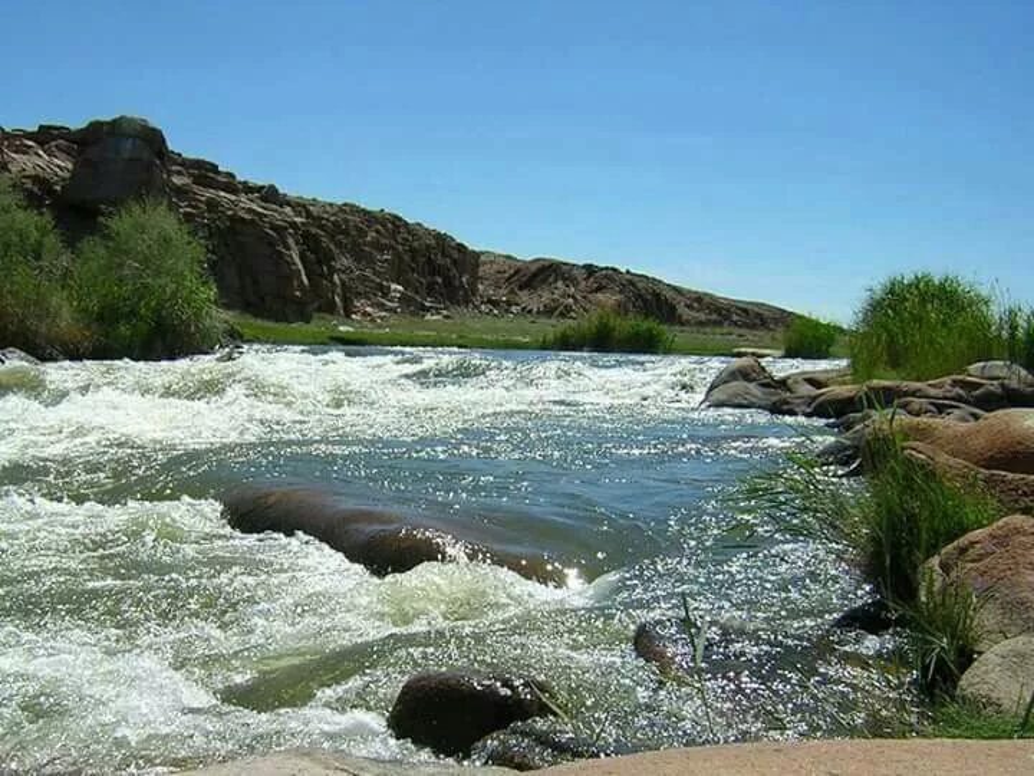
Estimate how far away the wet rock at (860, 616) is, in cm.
622.7
